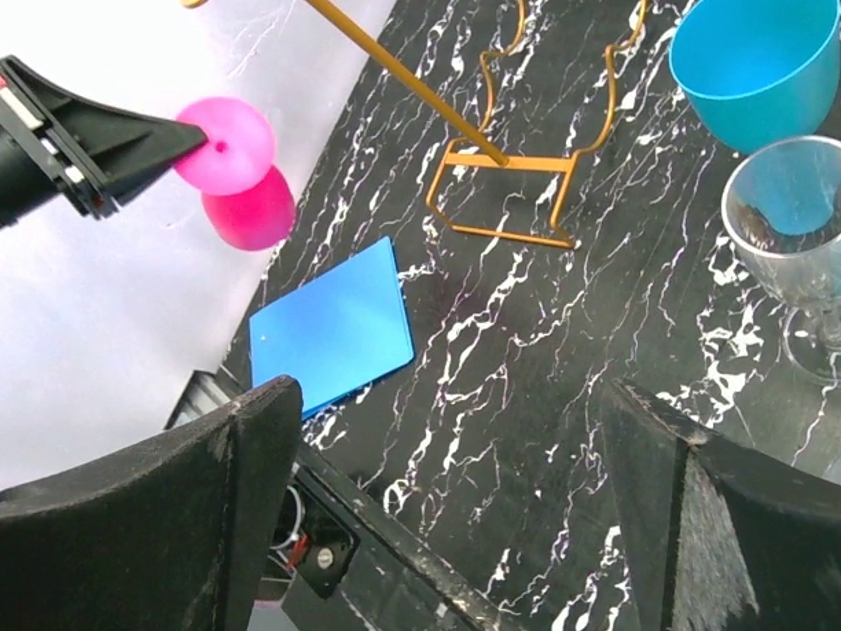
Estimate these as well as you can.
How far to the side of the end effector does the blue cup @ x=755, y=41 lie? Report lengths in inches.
7.0 inches right.
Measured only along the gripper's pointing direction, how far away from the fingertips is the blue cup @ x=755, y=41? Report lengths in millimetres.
Approximately 271 millimetres.
